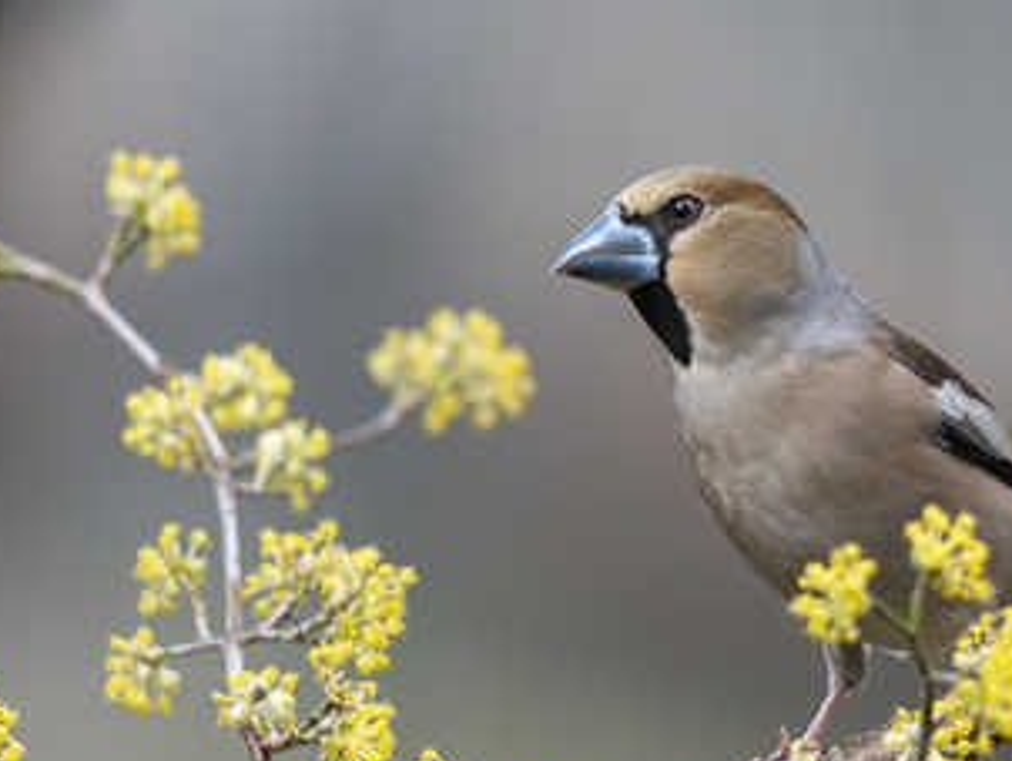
Q: Given the yellow flower cluster at x=333, y=595 and the bird at x=822, y=414, return the one closer to the camera. Reply in plain English.
A: In the depth comparison of the yellow flower cluster at x=333, y=595 and the bird at x=822, y=414, the closer one is the yellow flower cluster.
Q: Is it the spot at x=309, y=320 or the spot at x=58, y=75 that's closer to the camera? Reply in plain English.
A: Between the spot at x=309, y=320 and the spot at x=58, y=75, the one closer to the camera is the spot at x=58, y=75.
Q: the depth at the spot at x=983, y=31? No need to be exact. Reply in plain English.
A: Looking through the camera, the spot at x=983, y=31 is about 626 mm away.
Q: How far is the spot at x=58, y=75 to the yellow flower cluster at x=333, y=595? No need to be exact. Reply in plain English.
A: Taking depth into account, the spot at x=58, y=75 and the yellow flower cluster at x=333, y=595 are 166 mm apart.
Q: distance from camera to the spot at x=175, y=739? No need to be exact. Reply in plain English.
A: The camera is separated from the spot at x=175, y=739 by 709 mm.
Q: How far off is the spot at x=175, y=739 from the bird at x=822, y=414? No need to be exact. Reply in plain English.
A: A straight line from the bird at x=822, y=414 to the spot at x=175, y=739 would be 205 mm long.
